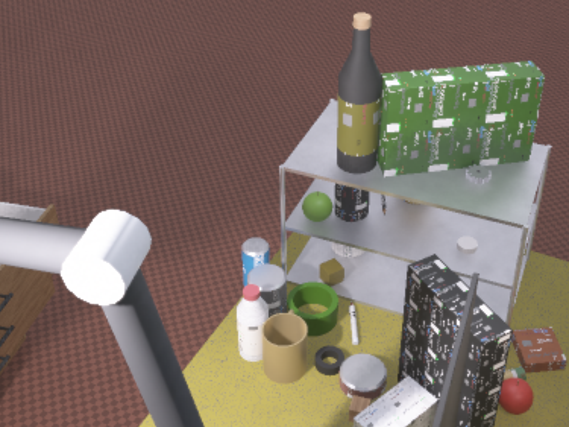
Query: Depth estimate for the mug at <289, 357>, please. Roughly is fine.
Result: It's roughly 146 centimetres from the lens.
Query: What's the range from the camera to the surface at <167, 321>? Roughly is fine.
Result: 262 centimetres or so.
Query: How far into the scene is the can at <363, 376>, counting from the camera? Roughly is fine.
Result: I'd estimate 147 centimetres.
Query: How far is the box at <537, 350> from where the picture was taken? Roughly is fine.
Result: Approximately 151 centimetres.
Query: Give me the range from the camera to the bottle at <251, 322>. Roughly is fine.
Result: I'd estimate 148 centimetres.
Query: Give me the depth of the surface at <452, 183>. Roughly is fine.
Result: 147 centimetres or so.
Query: Could you estimate how far the surface at <401, 418> is from the camera? Roughly is fine.
Result: 134 centimetres.
Query: Between the surface at <534, 262> and the surface at <354, 356>, which is nearer the lens?
Result: The surface at <354, 356>, by the look of it.
